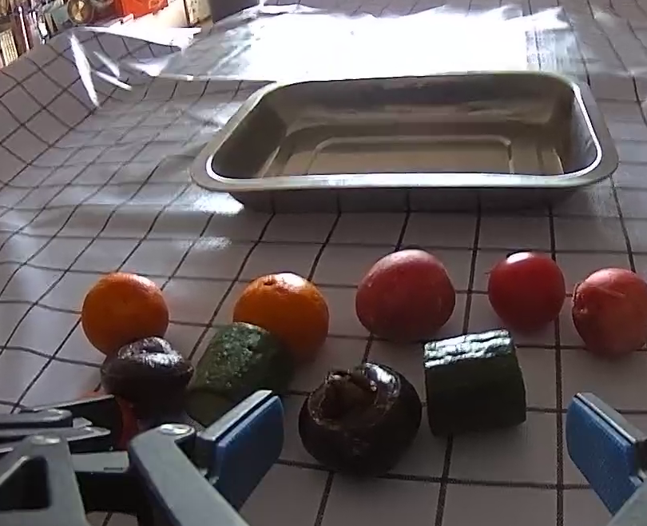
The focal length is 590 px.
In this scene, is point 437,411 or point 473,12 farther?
point 473,12

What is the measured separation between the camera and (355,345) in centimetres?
26.0

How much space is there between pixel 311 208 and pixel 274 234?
0.090ft

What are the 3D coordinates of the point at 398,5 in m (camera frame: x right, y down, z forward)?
(0.097, -0.367, 0.791)

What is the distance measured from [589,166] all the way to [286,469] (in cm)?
23.1

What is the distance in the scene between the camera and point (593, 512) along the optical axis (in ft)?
0.566

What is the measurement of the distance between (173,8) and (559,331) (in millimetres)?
4098

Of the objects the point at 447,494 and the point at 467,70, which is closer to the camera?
the point at 447,494

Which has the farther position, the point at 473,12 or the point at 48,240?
the point at 473,12

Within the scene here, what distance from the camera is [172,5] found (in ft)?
12.253

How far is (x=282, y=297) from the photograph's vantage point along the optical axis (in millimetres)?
242

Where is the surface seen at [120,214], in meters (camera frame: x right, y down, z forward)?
(-0.142, -0.032, 0.395)

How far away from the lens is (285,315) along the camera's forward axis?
24.0 centimetres

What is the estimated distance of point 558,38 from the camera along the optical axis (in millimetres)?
535

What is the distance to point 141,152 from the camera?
0.481 meters

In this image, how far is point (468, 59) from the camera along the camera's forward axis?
0.510 metres

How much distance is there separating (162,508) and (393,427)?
13.4cm

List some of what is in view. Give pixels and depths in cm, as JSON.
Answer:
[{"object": "empty steel tray", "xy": [601, 148], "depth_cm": 30.8}]
